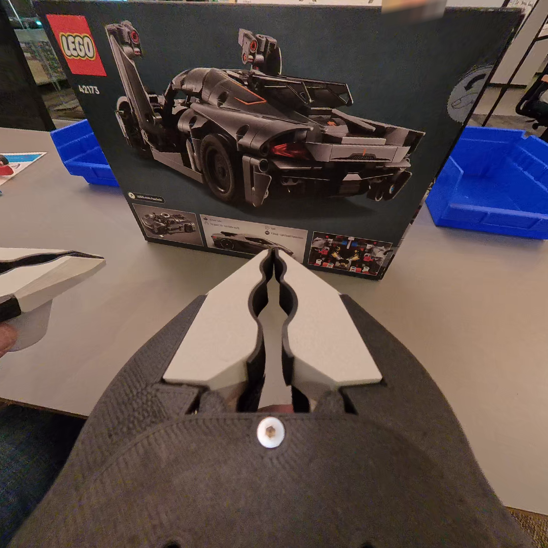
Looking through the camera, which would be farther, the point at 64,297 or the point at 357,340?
the point at 64,297

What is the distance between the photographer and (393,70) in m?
0.18

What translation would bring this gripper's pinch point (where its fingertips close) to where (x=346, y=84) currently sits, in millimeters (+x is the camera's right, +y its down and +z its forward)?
(59, -143, 39)

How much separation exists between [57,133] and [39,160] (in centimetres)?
25.6

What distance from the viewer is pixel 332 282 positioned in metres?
0.34

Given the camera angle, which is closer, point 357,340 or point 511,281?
point 357,340

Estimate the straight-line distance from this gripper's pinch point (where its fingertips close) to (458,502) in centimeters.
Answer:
12.9

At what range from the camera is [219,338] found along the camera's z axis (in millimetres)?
76

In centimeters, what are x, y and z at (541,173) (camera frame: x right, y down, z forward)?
(52.2, -19.5, 44.8)

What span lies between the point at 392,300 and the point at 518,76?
780.7 centimetres

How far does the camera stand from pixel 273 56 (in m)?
0.19

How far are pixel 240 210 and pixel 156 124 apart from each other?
0.13 m

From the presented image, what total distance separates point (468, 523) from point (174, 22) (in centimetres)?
31.0

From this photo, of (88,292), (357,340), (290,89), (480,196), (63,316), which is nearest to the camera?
(357,340)

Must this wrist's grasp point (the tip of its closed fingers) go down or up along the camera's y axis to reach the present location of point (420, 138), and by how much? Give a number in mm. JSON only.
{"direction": "up", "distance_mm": 107}

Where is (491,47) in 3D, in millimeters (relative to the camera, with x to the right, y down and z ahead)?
(153, -159, 161)

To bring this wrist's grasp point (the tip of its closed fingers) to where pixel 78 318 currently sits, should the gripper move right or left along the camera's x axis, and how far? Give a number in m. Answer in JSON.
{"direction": "left", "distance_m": 0.246}

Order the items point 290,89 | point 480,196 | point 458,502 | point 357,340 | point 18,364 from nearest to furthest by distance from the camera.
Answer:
point 458,502
point 357,340
point 290,89
point 18,364
point 480,196

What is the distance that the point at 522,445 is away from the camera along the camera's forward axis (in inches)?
8.20

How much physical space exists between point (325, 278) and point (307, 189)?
0.14m

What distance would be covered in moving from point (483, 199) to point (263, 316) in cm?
56.2

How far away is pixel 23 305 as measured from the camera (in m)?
0.13

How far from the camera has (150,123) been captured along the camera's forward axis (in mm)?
248

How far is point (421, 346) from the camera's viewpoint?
27.1cm

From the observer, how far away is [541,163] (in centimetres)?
45.2

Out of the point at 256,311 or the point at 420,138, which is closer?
the point at 256,311

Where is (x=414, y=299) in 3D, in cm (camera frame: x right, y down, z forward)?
(19.4, 3.6, 31.8)
